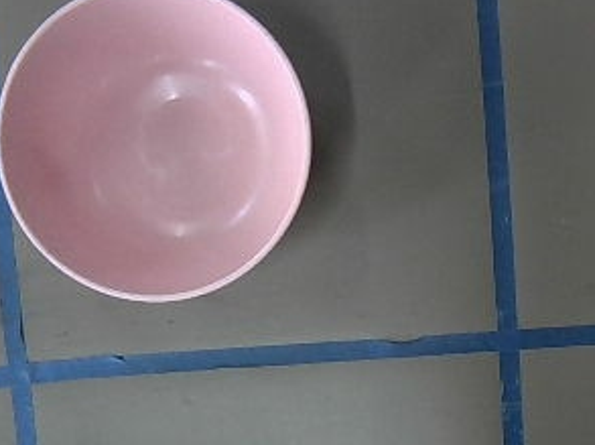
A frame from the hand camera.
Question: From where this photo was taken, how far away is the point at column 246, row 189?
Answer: 45.1 centimeters.

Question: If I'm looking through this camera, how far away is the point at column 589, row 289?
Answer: 43.4 centimeters.

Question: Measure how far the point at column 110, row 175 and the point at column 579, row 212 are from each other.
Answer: 22.2 centimeters.

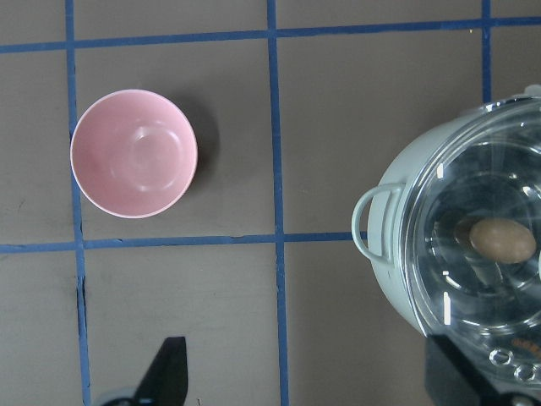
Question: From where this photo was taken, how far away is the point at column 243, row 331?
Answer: 46.4 centimeters.

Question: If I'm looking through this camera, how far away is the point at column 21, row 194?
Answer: 47.2 centimeters.

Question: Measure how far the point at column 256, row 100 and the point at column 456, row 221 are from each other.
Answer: 25.6 centimeters.

